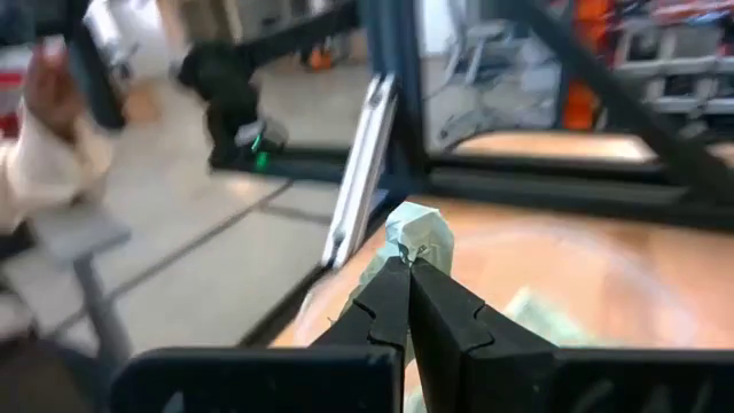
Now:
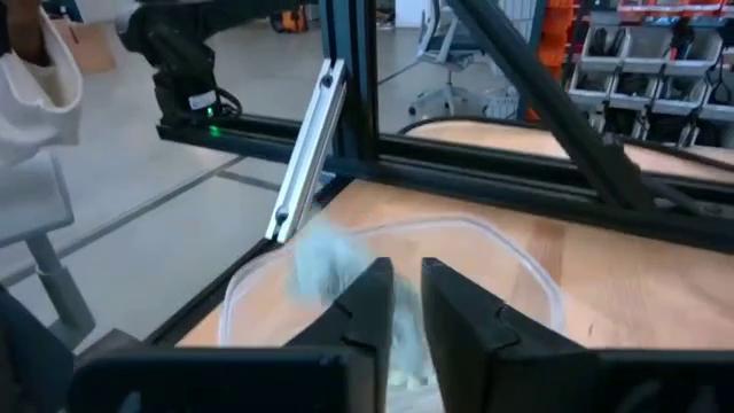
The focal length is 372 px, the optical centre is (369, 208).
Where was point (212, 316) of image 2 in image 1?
[280, 341]
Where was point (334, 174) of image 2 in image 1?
[387, 192]
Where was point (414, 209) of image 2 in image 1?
[476, 222]
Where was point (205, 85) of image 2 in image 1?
[253, 116]
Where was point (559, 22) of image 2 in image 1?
[588, 34]
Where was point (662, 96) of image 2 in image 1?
[717, 96]
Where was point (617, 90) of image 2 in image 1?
[664, 93]
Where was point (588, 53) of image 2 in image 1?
[628, 59]
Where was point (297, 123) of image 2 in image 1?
[344, 147]
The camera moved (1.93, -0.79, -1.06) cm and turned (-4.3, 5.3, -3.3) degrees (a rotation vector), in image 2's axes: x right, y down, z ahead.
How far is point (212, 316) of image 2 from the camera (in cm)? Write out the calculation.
Match in image 1: (280, 341)
Lens distortion: small
Without the rotation = (280, 341) rotated by (4.3, -5.3, 3.3) degrees = (238, 307)
Disparity in x = 238 - 212 = 26 px
Pixels from centre = 238 - 369 = -131 px
Depth = (focal length × move right - pixels from centre × move ahead) / disparity = (372 × 1.93 - (-131) × (-1.06)) / 26 = (717.96 - 138.86) / 26 = 579.1 / 26 = 22.3 cm
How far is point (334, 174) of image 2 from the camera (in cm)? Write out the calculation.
Match in image 1: (387, 192)
Lens distortion: small
Without the rotation = (387, 192) rotated by (4.3, -5.3, 3.3) degrees = (354, 164)
Disparity in x = 354 - 334 = 20 px
Pixels from centre = 354 - 369 = -15 px
Depth = (focal length × move right - pixels from centre × move ahead) / disparity = (372 × 1.93 - (-15) × (-1.06)) / 20 = (717.96 - 15.9) / 20 = 702.06 / 20 = 35.1 cm
